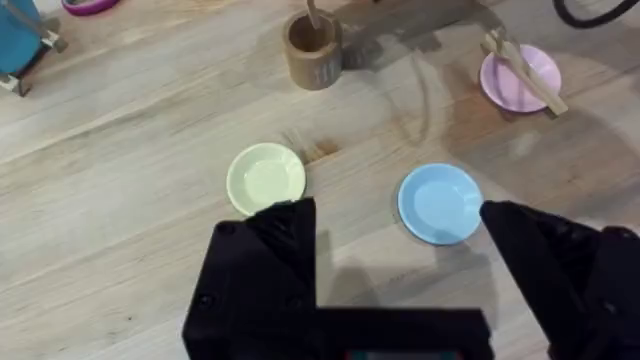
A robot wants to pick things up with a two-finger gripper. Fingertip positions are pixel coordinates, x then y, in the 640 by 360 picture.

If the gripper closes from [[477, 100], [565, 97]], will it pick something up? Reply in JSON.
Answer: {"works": true}

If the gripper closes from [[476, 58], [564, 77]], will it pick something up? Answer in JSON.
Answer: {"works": true}

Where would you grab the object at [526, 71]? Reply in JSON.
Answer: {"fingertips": [[474, 63], [562, 72]]}

